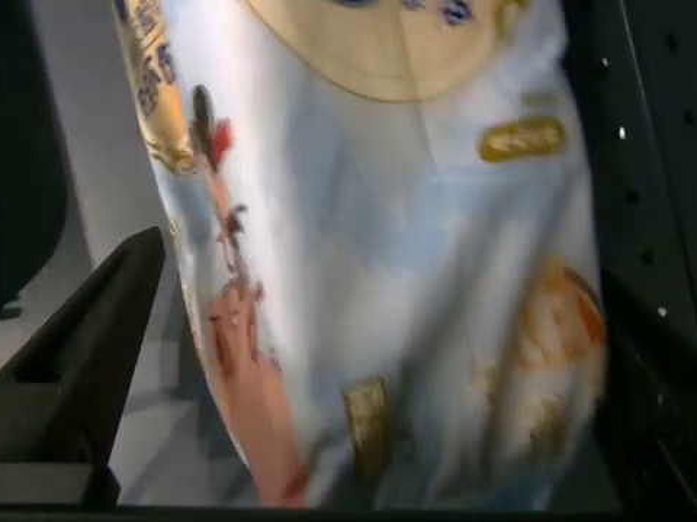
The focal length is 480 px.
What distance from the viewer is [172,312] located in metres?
0.15

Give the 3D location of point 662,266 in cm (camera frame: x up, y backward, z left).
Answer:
(-0.2, -19.0, -11.8)

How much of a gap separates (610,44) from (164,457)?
21.5 cm

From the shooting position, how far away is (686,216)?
0.18 m

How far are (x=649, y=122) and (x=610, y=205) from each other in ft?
0.11

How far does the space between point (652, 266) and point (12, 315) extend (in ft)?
0.76

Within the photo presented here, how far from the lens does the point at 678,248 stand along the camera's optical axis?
18.5cm

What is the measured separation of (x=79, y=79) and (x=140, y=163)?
3.3 cm

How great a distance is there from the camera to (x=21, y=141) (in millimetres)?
146

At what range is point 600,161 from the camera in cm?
19.7

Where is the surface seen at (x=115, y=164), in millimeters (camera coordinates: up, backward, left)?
(32, -154, 78)

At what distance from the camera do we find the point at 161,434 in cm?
14.9

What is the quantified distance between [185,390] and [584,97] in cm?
18.5

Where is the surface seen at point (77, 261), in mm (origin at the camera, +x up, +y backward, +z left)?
(0, -152, 90)

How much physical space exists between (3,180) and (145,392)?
0.08 meters

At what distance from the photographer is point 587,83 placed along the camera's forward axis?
0.19 m

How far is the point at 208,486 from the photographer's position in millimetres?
155

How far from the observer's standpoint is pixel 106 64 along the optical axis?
0.15m
